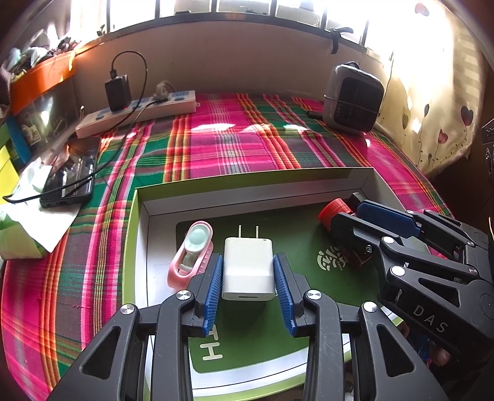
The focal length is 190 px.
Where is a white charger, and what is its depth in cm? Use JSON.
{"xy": [249, 271], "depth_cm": 10.8}
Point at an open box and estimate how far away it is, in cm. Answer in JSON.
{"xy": [140, 204], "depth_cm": 13.5}
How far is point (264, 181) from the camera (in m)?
0.156
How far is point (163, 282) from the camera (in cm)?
11.9
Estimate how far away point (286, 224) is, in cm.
16.2
